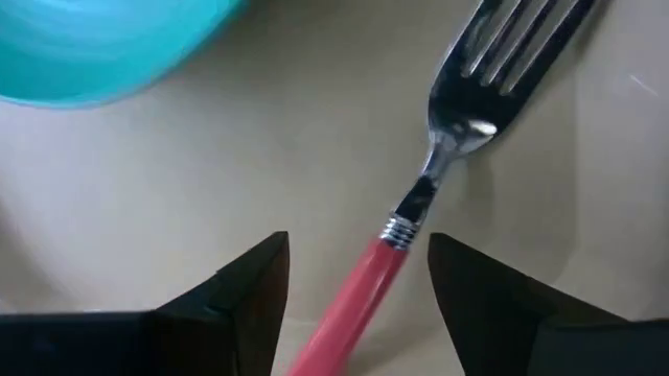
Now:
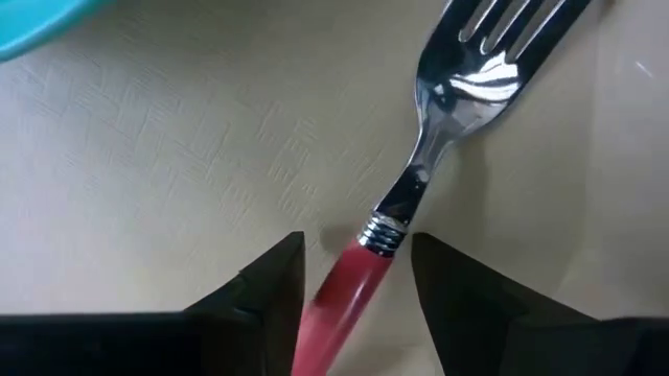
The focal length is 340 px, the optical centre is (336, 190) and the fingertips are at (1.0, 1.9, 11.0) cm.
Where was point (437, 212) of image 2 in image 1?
[450, 215]
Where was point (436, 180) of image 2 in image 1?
[446, 188]
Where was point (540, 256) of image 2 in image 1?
[542, 249]
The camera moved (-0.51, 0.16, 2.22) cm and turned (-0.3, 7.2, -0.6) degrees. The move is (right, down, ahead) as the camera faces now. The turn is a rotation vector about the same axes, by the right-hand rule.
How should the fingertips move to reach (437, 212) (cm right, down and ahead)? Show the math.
In image 1: (450, 215)
Lens distortion: small
Corrected for the turn = (450, 215) rotated by (0.3, -7.2, 0.6) degrees = (404, 213)
Parallax in x = 404 - 437 = -33 px
Pixels from centre = 404 - 336 = 68 px
Depth = (focal length · move right - pixels from centre · move ahead) / parallax = (340 · (-0.51) - 68 · 2.22) / (-33) = (-173.4 - 150.96) / (-33) = -324.36 / (-33) = 9.8 cm
Right of the camera = (x - centre x) · depth / focal length = (437 - 336) · 9.8 / 340 = 2.9 cm
Down from the camera = (y - centre y) · depth / focal length = (212 - 190) · 9.8 / 340 = 0.6 cm
From the fingertips = (right, down, depth) - fingertips = (2.9, 0.6, 9.8) - (1.0, 1.9, 11.0) = (1.9, -1.3, -1.2) cm
Is that point where the fingertips would close? maybe
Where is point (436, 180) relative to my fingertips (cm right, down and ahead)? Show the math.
In image 1: (446, 188)
Lens distortion: small
Corrected for the turn = (446, 188) rotated by (0.3, -7.2, 0.6) degrees = (400, 187)
Parallax in x = 400 - 436 = -36 px
Pixels from centre = 400 - 336 = 64 px
Depth = (focal length · move right - pixels from centre · move ahead) / parallax = (340 · (-0.51) - 64 · 2.22) / (-36) = (-173.4 - 142.08) / (-36) = -315.48 / (-36) = 8.8 cm
Right of the camera = (x - centre x) · depth / focal length = (436 - 336) · 8.8 / 340 = 2.6 cm
Down from the camera = (y - centre y) · depth / focal length = (180 - 190) · 8.8 / 340 = -0.3 cm
From the fingertips = (right, down, depth) - fingertips = (2.6, -0.3, 8.8) - (1.0, 1.9, 11.0) = (1.6, -2.2, -2.2) cm
Is that point where the fingertips would close? no
